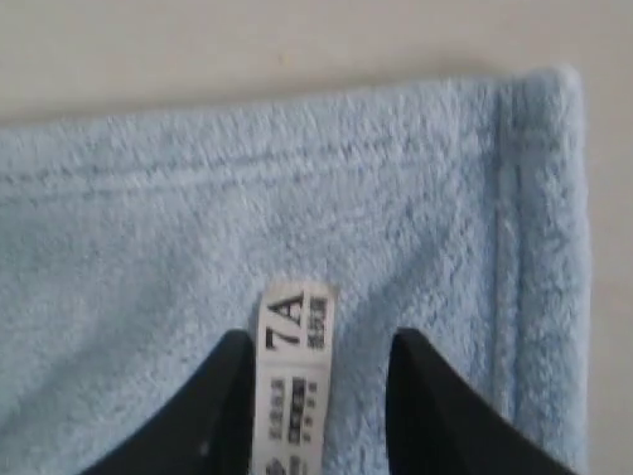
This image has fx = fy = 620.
What is the depth value of the point at x=182, y=96?
A: 185 mm
B: 262 mm
C: 528 mm
D: 372 mm
Answer:
A
Camera-to-point at x=421, y=350 range?
A: 107 mm
B: 62 mm
Answer:
A
I'd like the distance from the camera to the point at x=134, y=87.
A: 118 mm
B: 301 mm
C: 481 mm
D: 188 mm
Answer:
D
